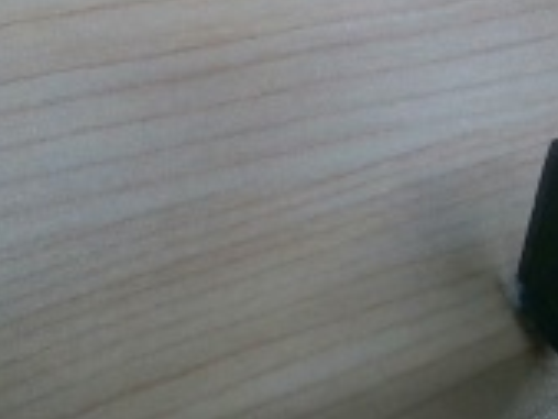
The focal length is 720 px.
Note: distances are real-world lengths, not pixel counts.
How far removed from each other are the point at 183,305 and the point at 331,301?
0.020m

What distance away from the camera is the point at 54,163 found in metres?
0.102

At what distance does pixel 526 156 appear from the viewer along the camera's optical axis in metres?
0.118

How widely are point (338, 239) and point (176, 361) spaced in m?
0.029

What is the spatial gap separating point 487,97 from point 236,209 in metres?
0.045

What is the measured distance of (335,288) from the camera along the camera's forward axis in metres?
0.104

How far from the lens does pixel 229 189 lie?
0.348ft

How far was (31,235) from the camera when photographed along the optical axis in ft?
0.319

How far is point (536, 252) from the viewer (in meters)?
0.095

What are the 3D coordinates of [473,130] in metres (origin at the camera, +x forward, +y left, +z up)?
(0.118, -0.029, 0.012)

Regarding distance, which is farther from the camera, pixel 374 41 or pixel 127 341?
pixel 374 41

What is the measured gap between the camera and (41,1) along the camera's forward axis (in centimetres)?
11.0

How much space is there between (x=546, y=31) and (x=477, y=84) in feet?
0.055

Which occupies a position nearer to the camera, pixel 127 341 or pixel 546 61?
pixel 127 341

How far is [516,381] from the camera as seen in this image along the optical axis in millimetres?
106

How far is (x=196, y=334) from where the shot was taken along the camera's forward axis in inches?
3.86

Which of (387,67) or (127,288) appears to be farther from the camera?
(387,67)

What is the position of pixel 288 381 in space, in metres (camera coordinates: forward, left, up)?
(0.099, -0.001, -0.022)

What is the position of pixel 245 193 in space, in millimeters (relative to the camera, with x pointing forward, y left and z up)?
(106, 5, 2)

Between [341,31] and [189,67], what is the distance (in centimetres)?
2.6
